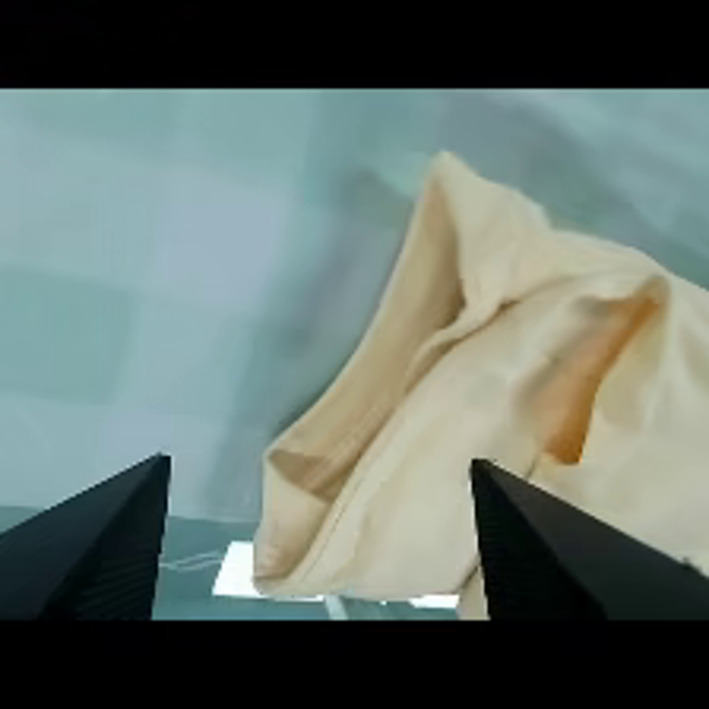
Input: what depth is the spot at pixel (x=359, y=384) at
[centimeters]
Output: 28.3 centimetres
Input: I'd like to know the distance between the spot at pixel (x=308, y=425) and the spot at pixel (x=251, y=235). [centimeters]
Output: 7.6 centimetres
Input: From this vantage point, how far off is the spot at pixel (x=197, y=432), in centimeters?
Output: 26.7 centimetres
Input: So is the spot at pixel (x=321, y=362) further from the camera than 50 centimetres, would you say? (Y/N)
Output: N
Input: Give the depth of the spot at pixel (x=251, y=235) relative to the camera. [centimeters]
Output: 24.5 centimetres
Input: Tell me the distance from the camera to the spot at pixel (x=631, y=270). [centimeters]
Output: 30.9 centimetres
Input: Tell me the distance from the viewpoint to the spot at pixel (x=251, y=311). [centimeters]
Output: 25.6 centimetres
